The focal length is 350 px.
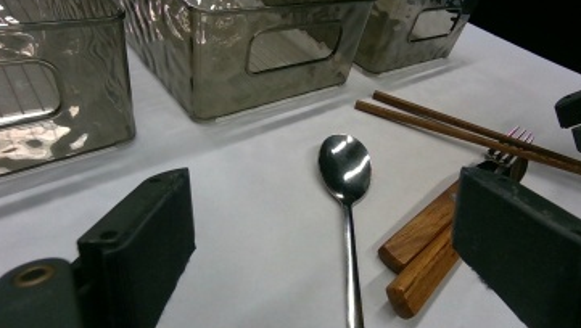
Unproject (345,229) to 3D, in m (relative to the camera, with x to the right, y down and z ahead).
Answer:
(0.030, 0.036, 0.192)

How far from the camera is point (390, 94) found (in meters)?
0.319

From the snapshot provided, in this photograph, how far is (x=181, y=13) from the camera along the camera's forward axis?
0.650ft

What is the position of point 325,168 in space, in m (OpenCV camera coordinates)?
(0.022, 0.002, 0.215)

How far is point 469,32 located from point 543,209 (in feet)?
1.673

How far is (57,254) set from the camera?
0.152 metres

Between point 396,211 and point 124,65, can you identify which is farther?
point 396,211

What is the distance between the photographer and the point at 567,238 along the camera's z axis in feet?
0.205

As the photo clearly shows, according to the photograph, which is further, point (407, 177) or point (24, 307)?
point (407, 177)

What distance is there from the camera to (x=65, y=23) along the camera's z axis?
0.148 metres

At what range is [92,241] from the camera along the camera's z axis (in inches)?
2.45

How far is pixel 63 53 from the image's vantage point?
0.155 meters

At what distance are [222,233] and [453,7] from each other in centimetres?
31.9

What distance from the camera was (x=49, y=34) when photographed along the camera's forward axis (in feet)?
0.481

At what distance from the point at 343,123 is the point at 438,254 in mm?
128

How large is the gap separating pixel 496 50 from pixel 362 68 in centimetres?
24.6

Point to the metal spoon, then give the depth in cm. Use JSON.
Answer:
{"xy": [346, 187], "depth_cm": 20.9}

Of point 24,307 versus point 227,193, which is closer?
point 24,307
